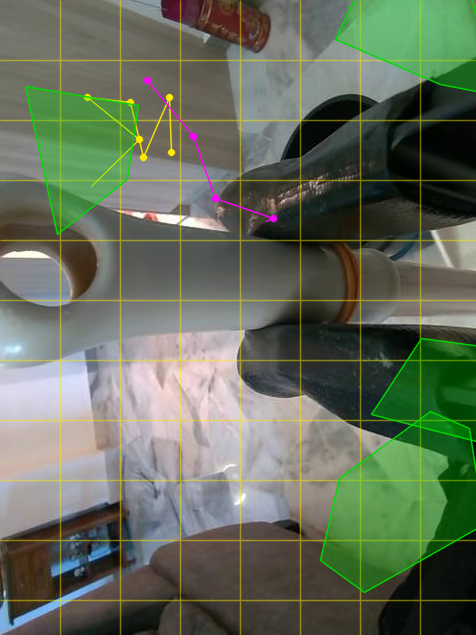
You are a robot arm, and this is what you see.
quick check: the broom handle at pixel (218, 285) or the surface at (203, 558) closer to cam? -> broom handle at pixel (218, 285)
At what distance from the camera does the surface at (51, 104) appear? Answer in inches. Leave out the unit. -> 38.9
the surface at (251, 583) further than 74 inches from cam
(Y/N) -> N
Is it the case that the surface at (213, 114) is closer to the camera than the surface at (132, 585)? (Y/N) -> N
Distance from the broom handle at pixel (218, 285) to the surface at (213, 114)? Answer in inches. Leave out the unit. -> 54.2
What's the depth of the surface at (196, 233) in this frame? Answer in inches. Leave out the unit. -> 3.0
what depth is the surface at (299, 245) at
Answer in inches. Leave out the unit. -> 3.5
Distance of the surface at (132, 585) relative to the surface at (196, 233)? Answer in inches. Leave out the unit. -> 43.2
